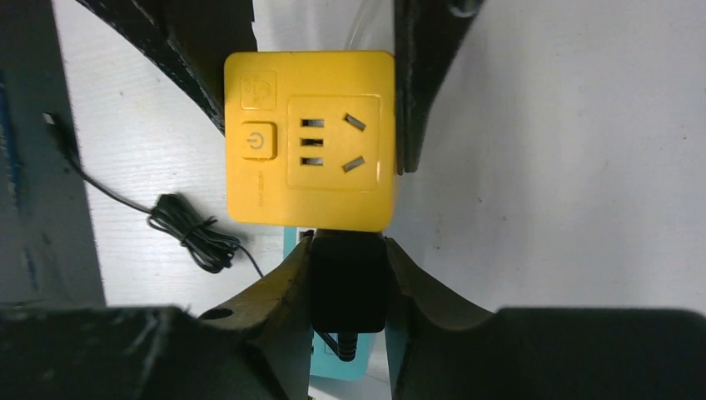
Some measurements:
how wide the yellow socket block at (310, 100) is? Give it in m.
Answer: 0.053 m
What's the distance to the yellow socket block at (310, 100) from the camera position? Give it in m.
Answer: 0.108 m
